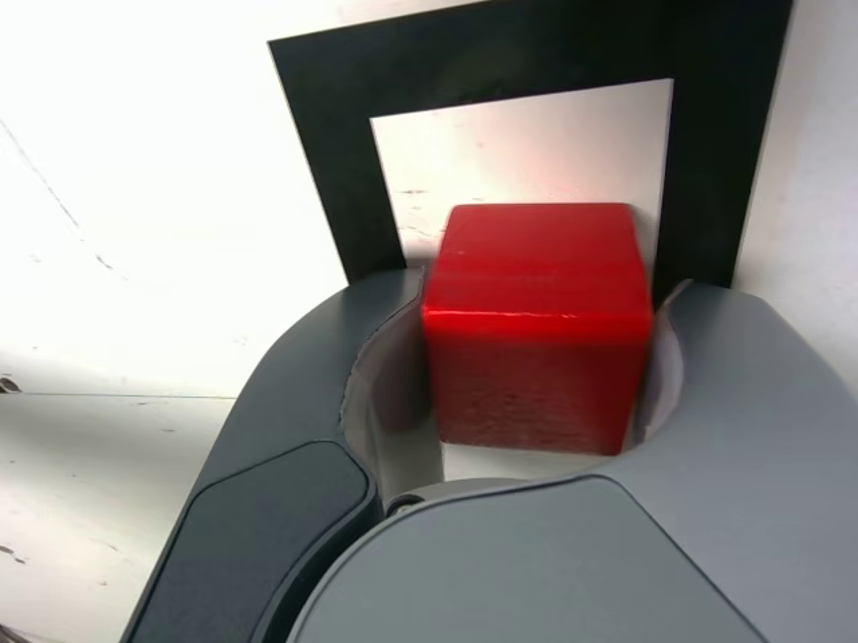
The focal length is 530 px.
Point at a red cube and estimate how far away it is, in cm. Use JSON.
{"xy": [538, 314], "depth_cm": 9.4}
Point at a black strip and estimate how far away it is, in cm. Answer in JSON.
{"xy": [499, 50], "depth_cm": 10.1}
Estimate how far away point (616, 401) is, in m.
0.10
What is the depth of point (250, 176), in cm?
12.9
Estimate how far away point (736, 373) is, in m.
0.08
